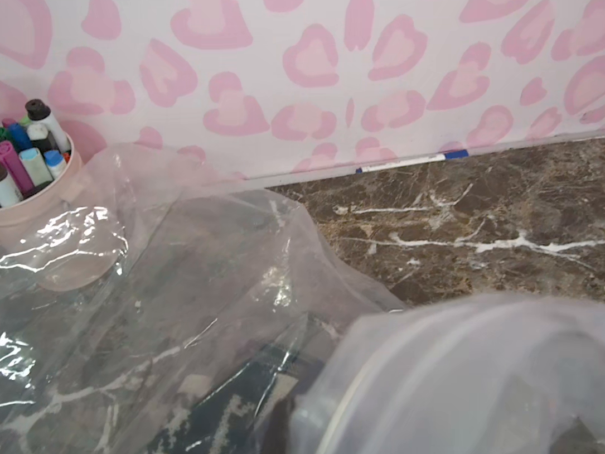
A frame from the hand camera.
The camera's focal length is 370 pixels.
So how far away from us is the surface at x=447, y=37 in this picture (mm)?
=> 382 millimeters
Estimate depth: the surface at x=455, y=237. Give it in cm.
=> 39.6 centimeters
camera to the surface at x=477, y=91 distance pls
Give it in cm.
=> 43.8 centimeters
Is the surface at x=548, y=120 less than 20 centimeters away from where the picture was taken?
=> no
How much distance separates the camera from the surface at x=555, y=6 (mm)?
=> 378 millimeters
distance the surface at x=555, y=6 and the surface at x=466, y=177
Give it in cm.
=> 18.1 centimeters
